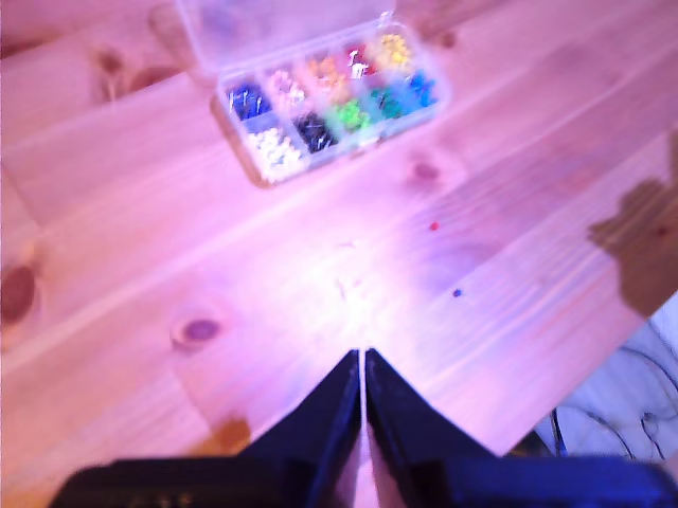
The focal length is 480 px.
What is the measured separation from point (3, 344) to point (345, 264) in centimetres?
16.4

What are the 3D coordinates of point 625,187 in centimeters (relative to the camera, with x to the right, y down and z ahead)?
(18.6, -4.8, 32.1)

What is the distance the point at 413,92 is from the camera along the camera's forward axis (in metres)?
0.290

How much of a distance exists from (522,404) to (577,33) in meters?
0.272

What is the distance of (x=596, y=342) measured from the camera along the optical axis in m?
0.283

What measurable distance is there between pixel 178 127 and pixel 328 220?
0.315 ft

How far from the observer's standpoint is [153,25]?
0.277 m

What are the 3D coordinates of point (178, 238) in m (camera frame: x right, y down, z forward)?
(-0.086, -0.011, 0.245)

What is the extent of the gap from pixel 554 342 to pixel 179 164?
0.232 m

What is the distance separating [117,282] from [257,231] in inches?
2.85

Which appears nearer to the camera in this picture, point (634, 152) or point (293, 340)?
point (293, 340)

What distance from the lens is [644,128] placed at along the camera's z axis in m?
0.340

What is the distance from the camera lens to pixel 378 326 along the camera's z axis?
256 mm

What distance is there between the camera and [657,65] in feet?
1.190

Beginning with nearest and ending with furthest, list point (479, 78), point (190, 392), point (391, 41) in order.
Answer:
point (190, 392) → point (391, 41) → point (479, 78)

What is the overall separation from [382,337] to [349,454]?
0.500 feet

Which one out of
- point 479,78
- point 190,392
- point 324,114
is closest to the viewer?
point 190,392

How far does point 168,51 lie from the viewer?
0.899 feet

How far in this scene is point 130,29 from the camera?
0.273 m

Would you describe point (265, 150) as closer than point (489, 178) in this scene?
Yes

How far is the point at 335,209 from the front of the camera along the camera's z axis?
0.269m

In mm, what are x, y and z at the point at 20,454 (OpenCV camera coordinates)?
(-139, 83, 204)

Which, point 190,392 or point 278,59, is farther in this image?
point 278,59
